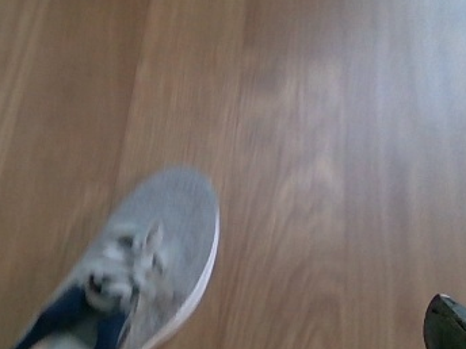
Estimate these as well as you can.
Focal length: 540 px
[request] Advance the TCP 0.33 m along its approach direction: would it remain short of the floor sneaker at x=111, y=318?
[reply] No.
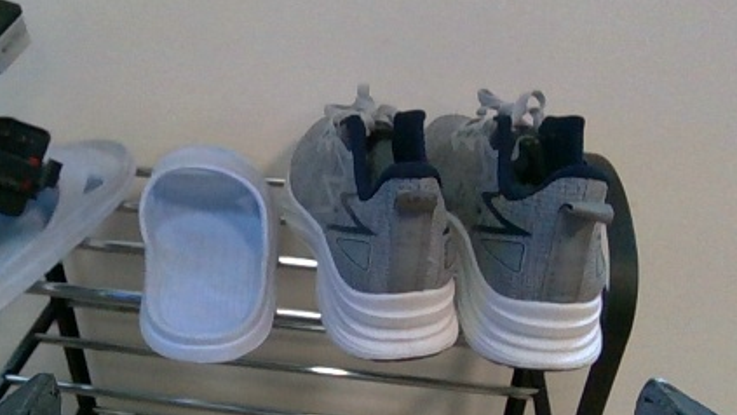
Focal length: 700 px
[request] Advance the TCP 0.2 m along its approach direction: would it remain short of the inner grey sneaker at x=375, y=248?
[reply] Yes.
